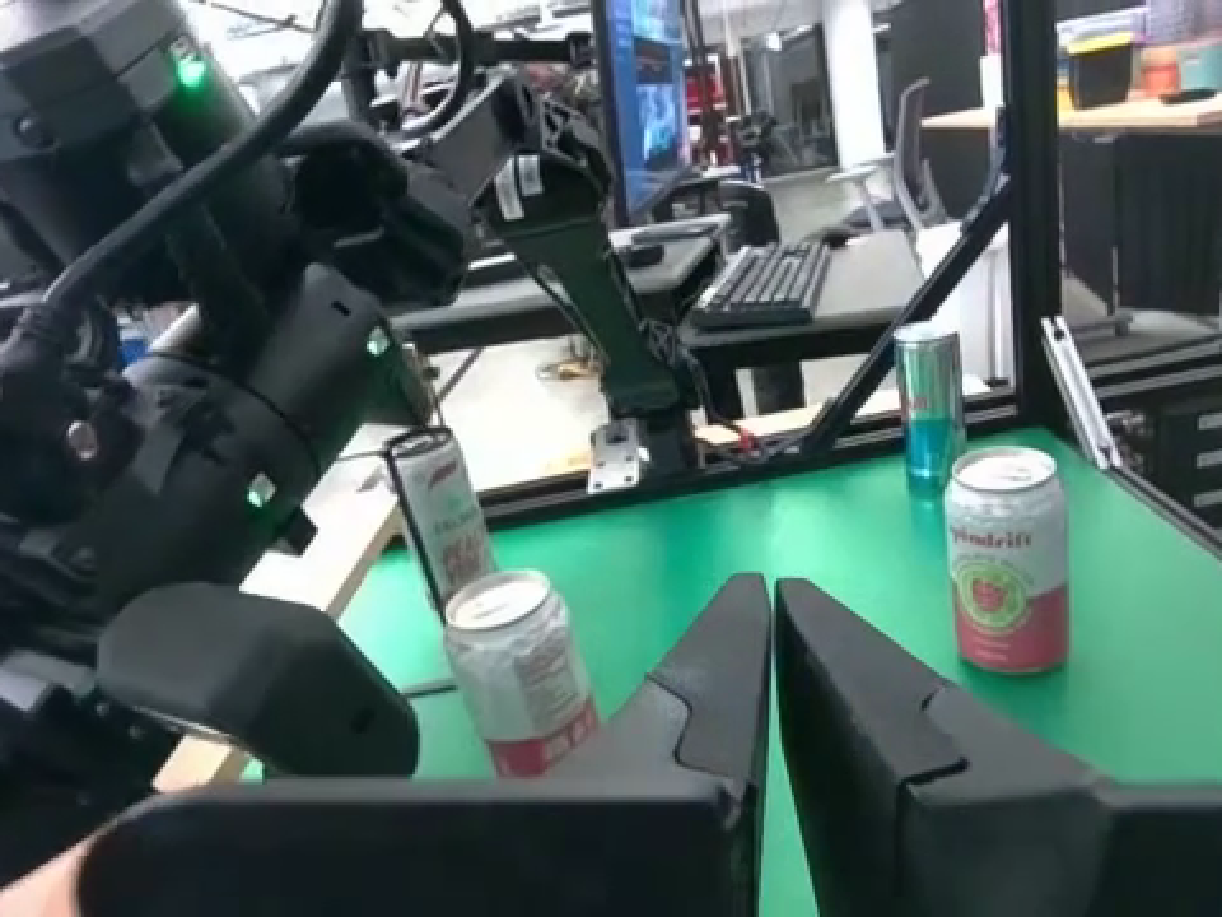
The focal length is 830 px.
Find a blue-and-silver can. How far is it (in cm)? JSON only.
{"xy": [927, 342], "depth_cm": 66.9}
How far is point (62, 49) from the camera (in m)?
0.167
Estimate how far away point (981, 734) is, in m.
0.064
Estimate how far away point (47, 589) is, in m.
0.175
